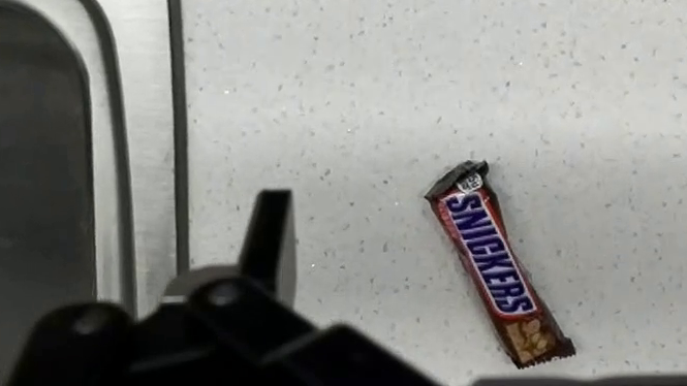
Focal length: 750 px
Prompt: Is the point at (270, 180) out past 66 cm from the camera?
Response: No

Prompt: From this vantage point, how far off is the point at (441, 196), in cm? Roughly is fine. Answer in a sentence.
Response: The point at (441, 196) has a depth from the camera of 38 cm.

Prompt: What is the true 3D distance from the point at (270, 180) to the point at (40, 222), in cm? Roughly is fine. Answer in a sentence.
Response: Between the point at (270, 180) and the point at (40, 222), the distance is 23 cm.

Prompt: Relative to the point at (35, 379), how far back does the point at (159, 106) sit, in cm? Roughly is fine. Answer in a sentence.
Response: Relative to the camera, the point at (159, 106) is deeper than the point at (35, 379) by 29 cm.

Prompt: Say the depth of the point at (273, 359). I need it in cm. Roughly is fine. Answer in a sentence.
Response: The scene depth at the point at (273, 359) is 10 cm.

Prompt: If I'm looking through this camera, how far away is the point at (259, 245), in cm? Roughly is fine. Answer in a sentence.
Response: From the lens, the point at (259, 245) is about 13 cm away.

